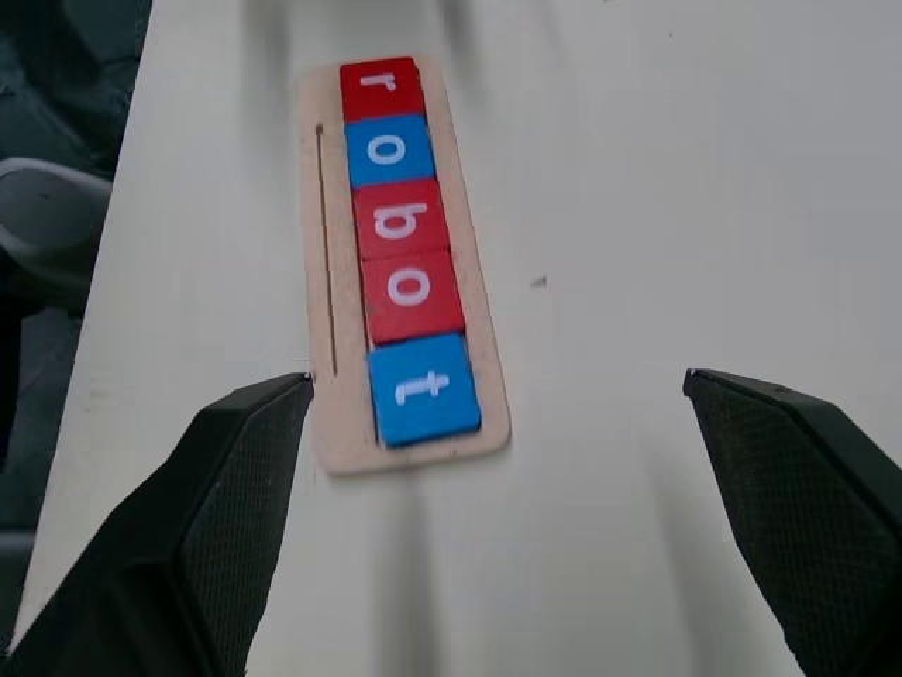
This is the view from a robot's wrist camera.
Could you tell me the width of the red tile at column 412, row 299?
3.1 cm
